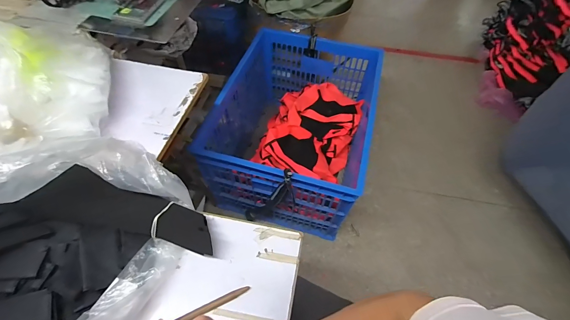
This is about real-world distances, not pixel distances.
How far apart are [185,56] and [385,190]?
4.485 ft

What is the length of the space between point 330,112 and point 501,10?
1.55 m

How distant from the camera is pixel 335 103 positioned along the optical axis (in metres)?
1.50

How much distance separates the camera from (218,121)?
111.3 cm

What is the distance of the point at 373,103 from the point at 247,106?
24.55 inches

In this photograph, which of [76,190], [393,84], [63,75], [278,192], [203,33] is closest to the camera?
[76,190]

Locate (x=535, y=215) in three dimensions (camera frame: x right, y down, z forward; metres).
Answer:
(1.170, 0.258, 1.286)

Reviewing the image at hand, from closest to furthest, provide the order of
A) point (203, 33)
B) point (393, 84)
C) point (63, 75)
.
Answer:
point (63, 75) < point (203, 33) < point (393, 84)

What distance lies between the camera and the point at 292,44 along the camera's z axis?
1.41 metres

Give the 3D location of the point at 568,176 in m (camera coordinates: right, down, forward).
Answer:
(1.310, 0.074, 1.275)

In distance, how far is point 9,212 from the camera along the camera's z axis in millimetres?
459

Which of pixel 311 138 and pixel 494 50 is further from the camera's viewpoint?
pixel 494 50

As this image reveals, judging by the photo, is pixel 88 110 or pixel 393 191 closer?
pixel 88 110

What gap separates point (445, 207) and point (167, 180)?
131.3 cm

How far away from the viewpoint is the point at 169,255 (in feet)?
1.62

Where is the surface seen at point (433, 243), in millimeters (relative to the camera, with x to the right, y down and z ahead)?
(693, 392, 1286)

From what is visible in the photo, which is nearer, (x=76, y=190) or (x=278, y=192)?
(x=76, y=190)

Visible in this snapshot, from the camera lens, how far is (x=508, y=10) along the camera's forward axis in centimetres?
185.2

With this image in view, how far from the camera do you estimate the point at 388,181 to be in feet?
4.59

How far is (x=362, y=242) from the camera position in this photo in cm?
128.6

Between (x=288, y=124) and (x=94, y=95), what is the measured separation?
91.0 centimetres

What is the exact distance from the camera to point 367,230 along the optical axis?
4.314 ft

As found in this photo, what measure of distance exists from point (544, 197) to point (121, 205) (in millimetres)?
1803
